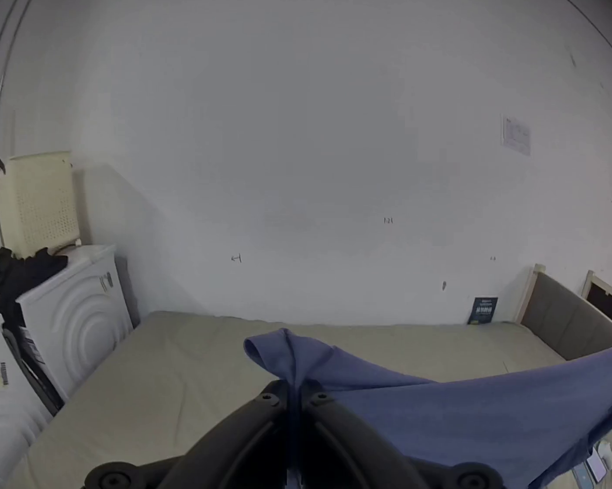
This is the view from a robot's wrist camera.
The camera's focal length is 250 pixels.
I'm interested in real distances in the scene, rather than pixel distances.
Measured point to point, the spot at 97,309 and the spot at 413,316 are 1470 millimetres apart.
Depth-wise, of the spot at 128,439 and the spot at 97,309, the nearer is the spot at 128,439.
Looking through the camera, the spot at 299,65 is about 849 millimetres away.
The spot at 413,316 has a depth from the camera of 1117 millimetres.
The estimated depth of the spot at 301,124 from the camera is 919 millimetres.
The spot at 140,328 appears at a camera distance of 879 millimetres.
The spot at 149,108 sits 884 millimetres from the camera.
